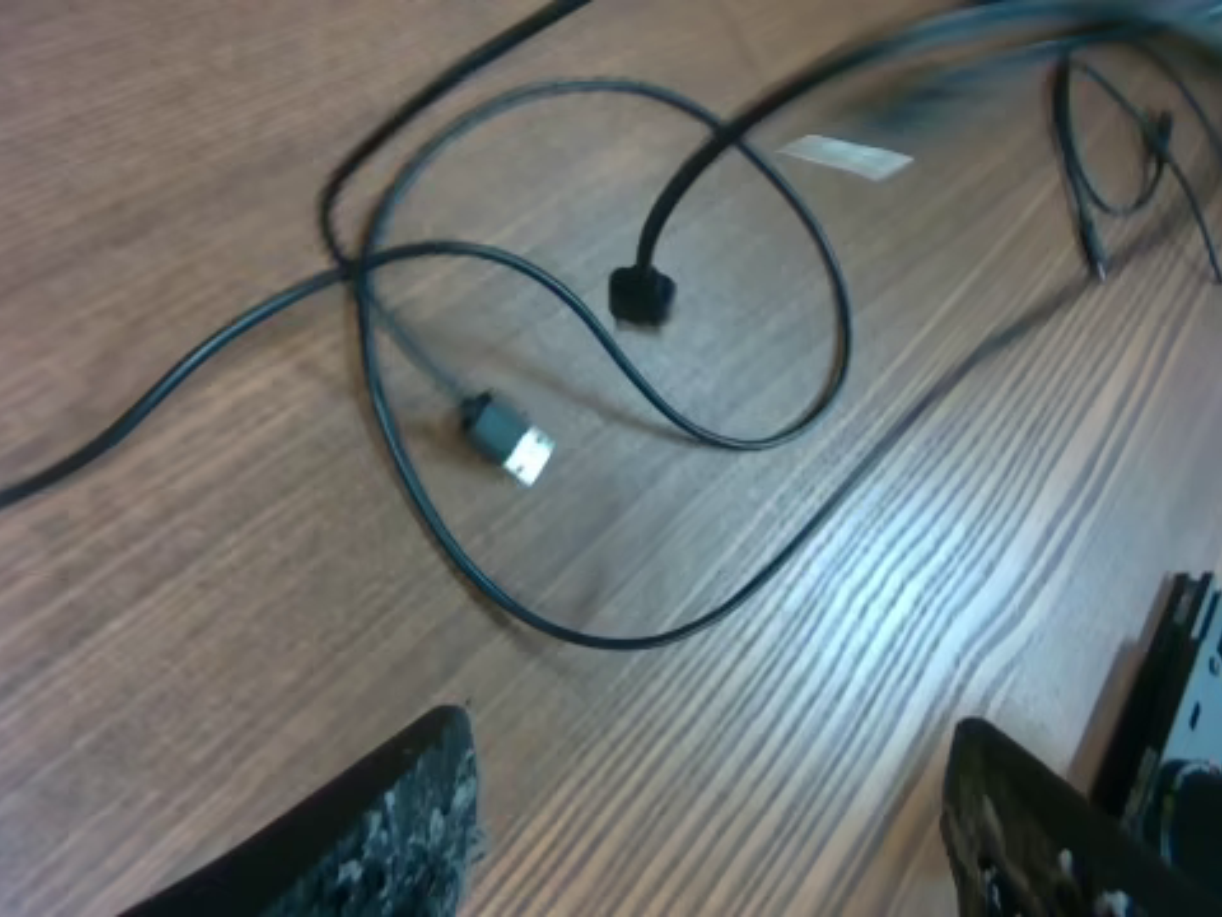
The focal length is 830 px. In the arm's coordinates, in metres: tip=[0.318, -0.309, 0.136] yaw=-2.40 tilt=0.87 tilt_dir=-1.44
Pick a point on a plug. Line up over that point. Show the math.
Plug: at (512, 444)
Where the gripper would land: (395, 688)
Gap right in the image ≈ 0.025 m
Gap up in the image ≈ 0.069 m
Image right, in the arm's axes = (cos(yaw), sin(yaw)) = (cos(-2.40), sin(-2.40)) = (-0.737, -0.675)
Image up, in the arm's axes = (-sin(yaw), cos(yaw)) = (0.675, -0.737)
Move = gap right · image right + gap up · image up = 0.025 · (-0.737, -0.675) + 0.069 · (0.675, -0.737) = (0.028, -0.068) m
Target = tip + move = (0.318, -0.309) + (0.028, -0.068) = (0.346, -0.377) m
Distance to move = √(0.028² + (-0.068)²) = 0.074 m
Lined up before the move (within 0.02 m)? 0.074 ≥ 0.02, so no
